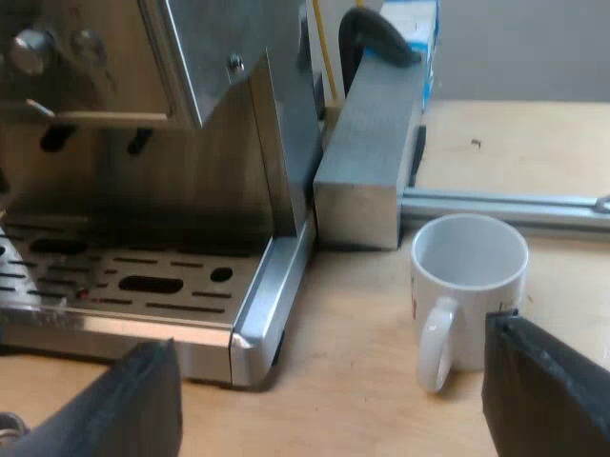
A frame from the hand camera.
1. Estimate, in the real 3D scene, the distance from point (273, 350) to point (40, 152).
Approximately 27.6 centimeters
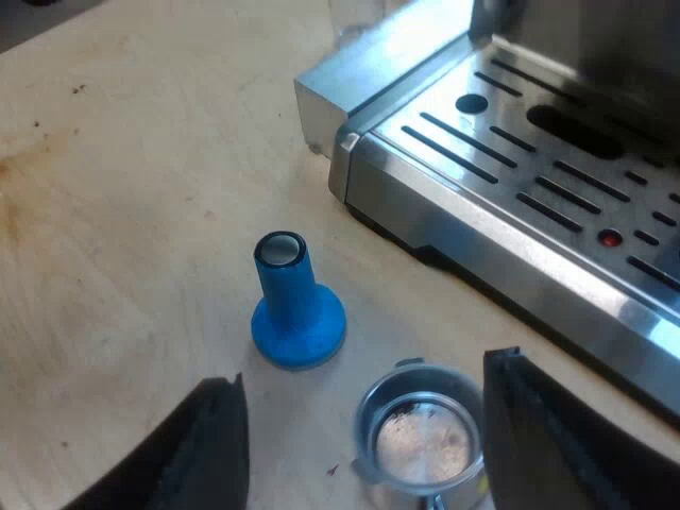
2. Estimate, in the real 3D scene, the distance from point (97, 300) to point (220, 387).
Approximately 29.7 centimeters
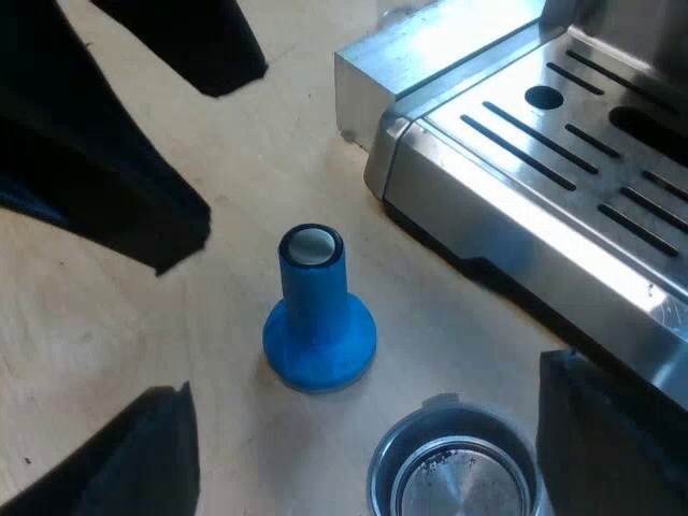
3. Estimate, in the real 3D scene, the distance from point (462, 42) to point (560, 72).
Approximately 5.9 centimeters
